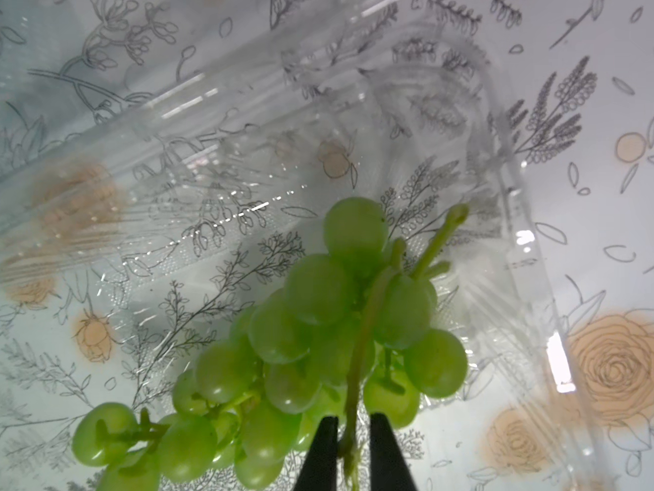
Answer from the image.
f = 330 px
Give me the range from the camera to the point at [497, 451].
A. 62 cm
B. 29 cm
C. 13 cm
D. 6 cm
C
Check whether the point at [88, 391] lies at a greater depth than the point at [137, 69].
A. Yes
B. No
A
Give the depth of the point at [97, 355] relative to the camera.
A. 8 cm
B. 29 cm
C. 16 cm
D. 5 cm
C
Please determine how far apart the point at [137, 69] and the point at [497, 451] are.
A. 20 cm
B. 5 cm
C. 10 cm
A
